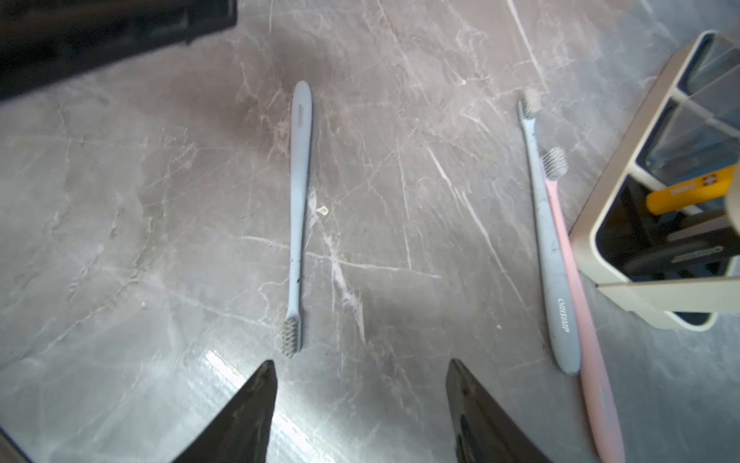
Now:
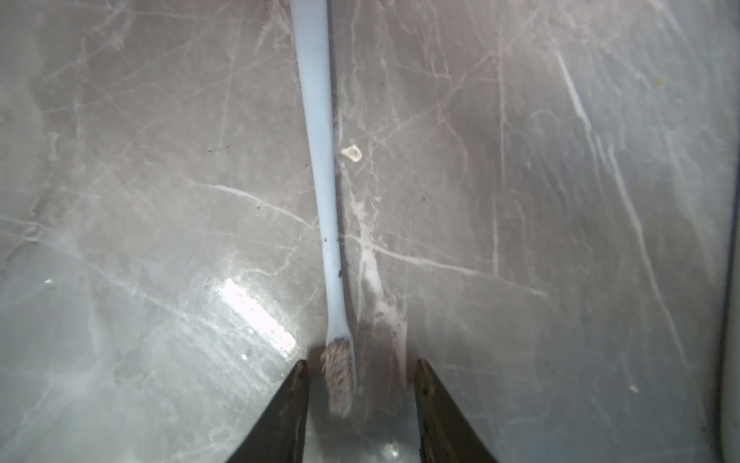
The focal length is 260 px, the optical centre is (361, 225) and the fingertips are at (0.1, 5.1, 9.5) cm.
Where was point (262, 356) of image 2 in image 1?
[276, 335]
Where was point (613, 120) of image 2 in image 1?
[462, 178]
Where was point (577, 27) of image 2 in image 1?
[436, 134]
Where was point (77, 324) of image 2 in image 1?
[160, 329]
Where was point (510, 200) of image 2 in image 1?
[413, 226]
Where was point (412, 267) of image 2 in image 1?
[362, 270]
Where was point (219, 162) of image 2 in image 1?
[247, 223]
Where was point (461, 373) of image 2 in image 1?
[397, 330]
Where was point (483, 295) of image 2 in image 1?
[404, 281]
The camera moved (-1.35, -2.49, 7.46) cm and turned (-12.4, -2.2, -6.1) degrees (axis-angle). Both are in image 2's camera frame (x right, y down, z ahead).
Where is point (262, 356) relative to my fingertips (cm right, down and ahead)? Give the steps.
Match in image 1: (276, 335)
Lens distortion: small
With the camera's turn undone = (276, 335) rotated by (12.4, 2.2, 6.1) degrees = (284, 264)
Parallax in y = 264 - 356 = -92 px
Pixels from centre = 264 - 225 = 39 px
Depth = (focal length × move down - pixels from centre × move ahead) / parallax = (260 × (-2.49) - 39 × 7.46) / (-92) = (-647.4 - 290.94) / (-92) = -938.34 / (-92) = 10.2 cm
Right of the camera ≈ -3.9 cm
Down from the camera ≈ 4.8 cm
From the fingertips = (right, down, depth) - fingertips = (-3.9, 4.8, 10.2) - (0.1, 5.1, 9.5) = (-4.0, -0.3, 0.7) cm
If I closed now, would that point be between the fingertips? maybe
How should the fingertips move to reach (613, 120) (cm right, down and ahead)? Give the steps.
Match in image 1: (462, 178)
Lens distortion: small
With the camera's turn undone = (462, 178) rotated by (12.4, 2.2, 6.1) degrees = (488, 128)
Parallax in x = 488 - 613 = -125 px
Pixels from centre = 488 - 361 = 127 px
Depth = (focal length × move right - pixels from centre × move ahead) / parallax = (260 × (-1.35) - 127 × 7.46) / (-125) = (-351 - 947.42) / (-125) = -1298.42 / (-125) = 10.4 cm
Right of the camera ≈ 10.1 cm
Down from the camera ≈ -3.9 cm
From the fingertips = (right, down, depth) - fingertips = (10.1, -3.9, 10.4) - (0.1, 5.1, 9.5) = (10.0, -9.0, 0.9) cm
If I closed now, would that point be between the fingertips? no
